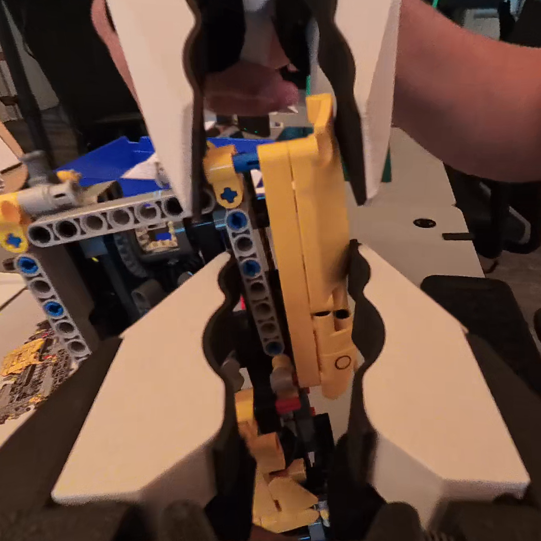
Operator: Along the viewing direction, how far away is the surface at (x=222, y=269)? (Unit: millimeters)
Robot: 120 mm.
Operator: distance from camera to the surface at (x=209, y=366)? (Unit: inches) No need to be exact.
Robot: 3 in.
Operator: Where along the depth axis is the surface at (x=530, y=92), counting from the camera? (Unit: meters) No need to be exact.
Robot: 0.30 m.
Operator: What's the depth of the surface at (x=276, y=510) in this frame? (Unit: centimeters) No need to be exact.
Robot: 16 cm.
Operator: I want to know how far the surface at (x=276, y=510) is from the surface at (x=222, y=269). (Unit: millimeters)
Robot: 105 mm.
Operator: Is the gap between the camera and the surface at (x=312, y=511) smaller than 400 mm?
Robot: Yes.
